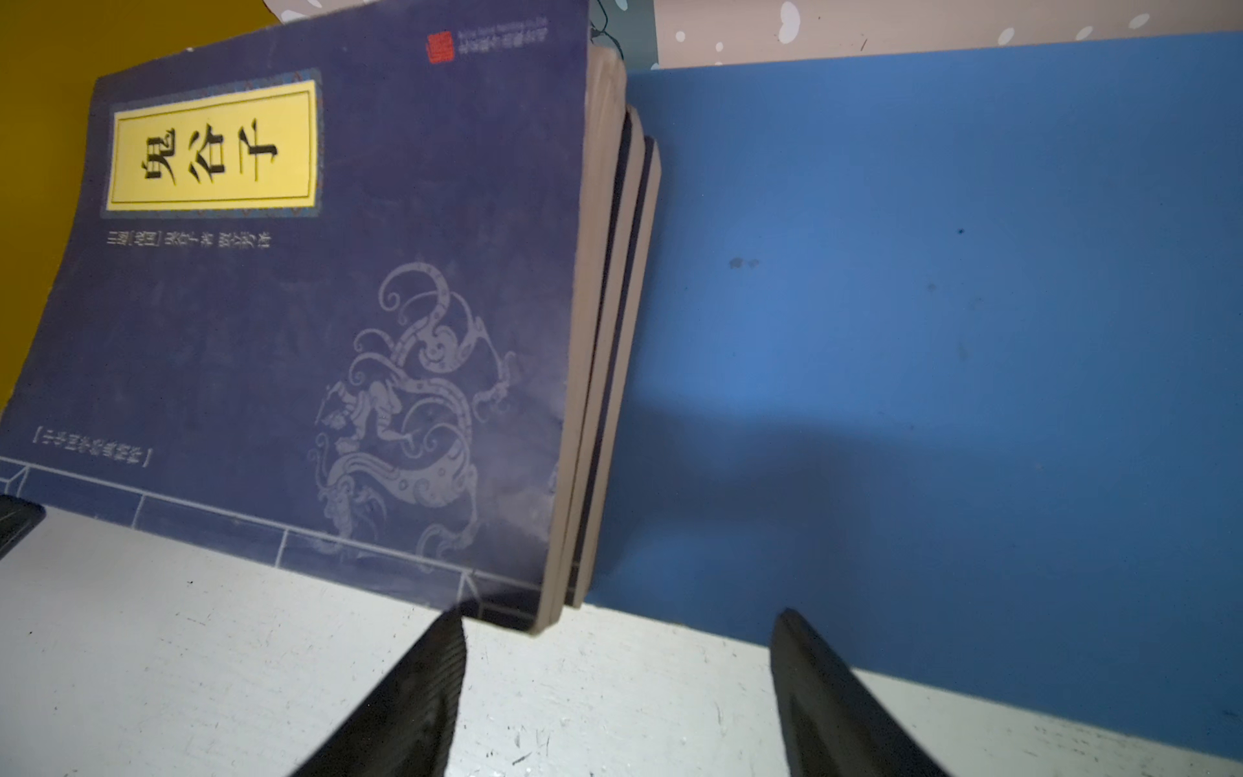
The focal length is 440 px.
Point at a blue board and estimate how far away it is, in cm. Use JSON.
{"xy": [929, 435], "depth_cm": 11.9}
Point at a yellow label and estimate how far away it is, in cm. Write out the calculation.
Pixel: (226, 152)
Opposite edges: (209, 96), (213, 209)
Size in pixels = sqrt((213 - 209)**2 + (209 - 96)**2) = 113 px
True size ~ 3.1 cm
Depth = focal length * true size / size in pixels = 440 * 3.1 / 113 = 12.1 cm
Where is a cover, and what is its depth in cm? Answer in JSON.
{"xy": [291, 392], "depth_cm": 11.2}
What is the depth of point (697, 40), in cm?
39.1
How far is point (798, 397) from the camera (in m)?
0.130
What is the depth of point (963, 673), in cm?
10.0
